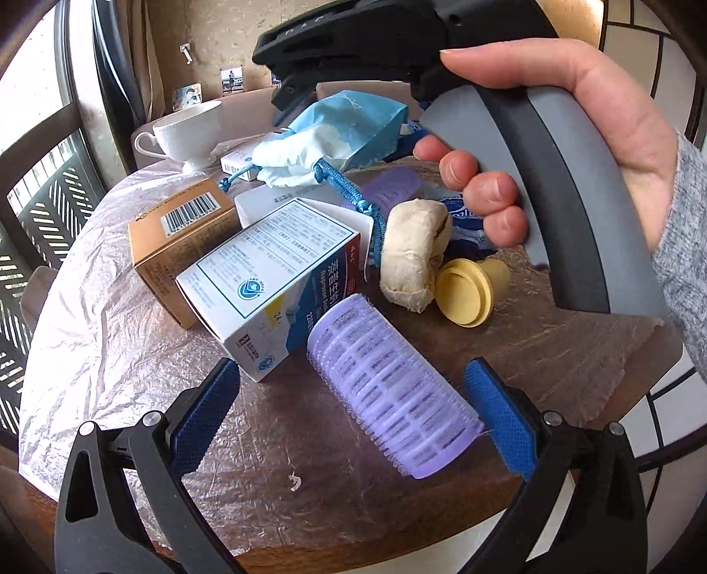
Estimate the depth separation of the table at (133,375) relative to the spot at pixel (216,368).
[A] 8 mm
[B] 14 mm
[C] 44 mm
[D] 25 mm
[D]
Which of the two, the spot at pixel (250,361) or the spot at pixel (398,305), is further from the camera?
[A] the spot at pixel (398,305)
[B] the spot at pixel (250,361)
[A]
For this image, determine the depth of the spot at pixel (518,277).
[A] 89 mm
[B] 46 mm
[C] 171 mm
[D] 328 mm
[C]
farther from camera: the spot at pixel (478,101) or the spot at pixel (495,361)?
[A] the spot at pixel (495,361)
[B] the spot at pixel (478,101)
[A]
